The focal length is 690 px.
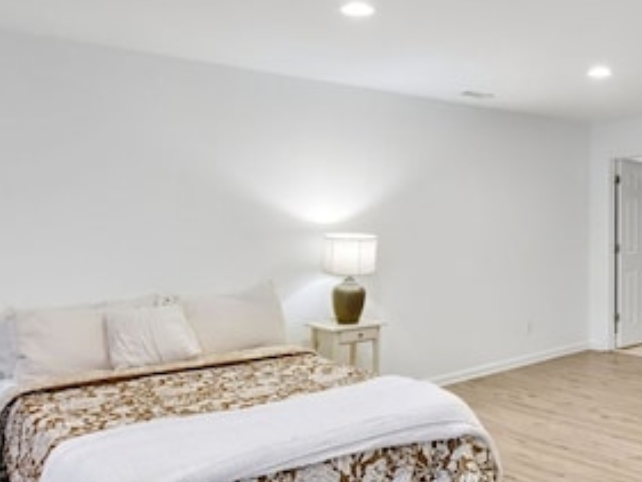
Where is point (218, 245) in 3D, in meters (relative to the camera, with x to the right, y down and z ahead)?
(-0.61, 0.02, 4.65)

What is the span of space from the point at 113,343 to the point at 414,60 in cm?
231

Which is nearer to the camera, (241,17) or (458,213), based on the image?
(241,17)

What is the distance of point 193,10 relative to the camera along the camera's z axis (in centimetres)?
342

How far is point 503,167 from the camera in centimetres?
604

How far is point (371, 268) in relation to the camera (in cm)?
480

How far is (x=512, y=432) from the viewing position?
433 centimetres

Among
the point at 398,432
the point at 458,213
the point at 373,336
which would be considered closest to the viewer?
the point at 398,432

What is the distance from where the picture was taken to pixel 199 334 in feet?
13.6

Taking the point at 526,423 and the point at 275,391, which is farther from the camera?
the point at 526,423

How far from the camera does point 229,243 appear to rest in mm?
4698

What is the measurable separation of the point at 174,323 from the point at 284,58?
5.51 ft

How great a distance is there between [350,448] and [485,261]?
11.9 feet

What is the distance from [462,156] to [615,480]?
10.1 feet

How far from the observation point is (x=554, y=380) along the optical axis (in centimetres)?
563

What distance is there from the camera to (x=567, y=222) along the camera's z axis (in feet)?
21.5

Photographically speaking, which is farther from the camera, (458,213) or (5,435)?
(458,213)

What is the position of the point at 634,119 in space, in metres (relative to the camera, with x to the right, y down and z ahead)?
(3.04, -1.19, 6.23)

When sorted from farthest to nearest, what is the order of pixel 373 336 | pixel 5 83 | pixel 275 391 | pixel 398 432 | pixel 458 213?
pixel 458 213 → pixel 373 336 → pixel 5 83 → pixel 275 391 → pixel 398 432

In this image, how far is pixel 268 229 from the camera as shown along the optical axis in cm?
485

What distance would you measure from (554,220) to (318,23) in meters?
3.82

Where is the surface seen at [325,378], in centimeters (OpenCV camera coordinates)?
(5, 67, 347)

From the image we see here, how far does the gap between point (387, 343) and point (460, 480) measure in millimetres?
2563
